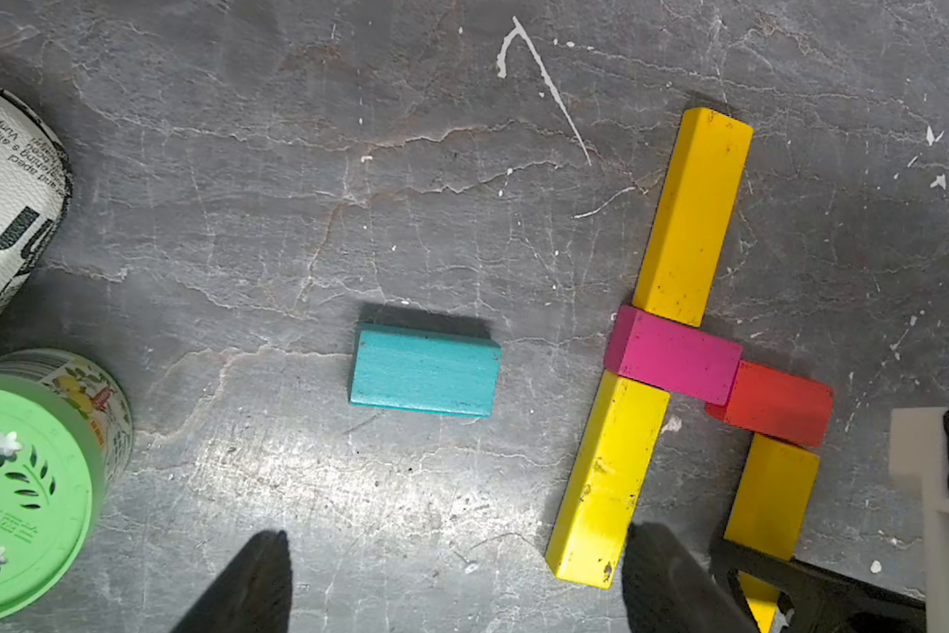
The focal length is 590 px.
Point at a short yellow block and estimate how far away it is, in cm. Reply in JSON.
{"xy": [627, 418], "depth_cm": 26.5}
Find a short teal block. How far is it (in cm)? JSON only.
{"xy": [417, 370], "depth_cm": 23.9}
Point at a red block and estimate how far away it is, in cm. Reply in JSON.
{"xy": [777, 403], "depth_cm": 28.4}
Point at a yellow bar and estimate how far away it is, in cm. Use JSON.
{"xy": [777, 479], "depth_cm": 28.6}
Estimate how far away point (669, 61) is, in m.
0.275
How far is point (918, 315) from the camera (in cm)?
32.2
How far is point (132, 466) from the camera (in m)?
0.229
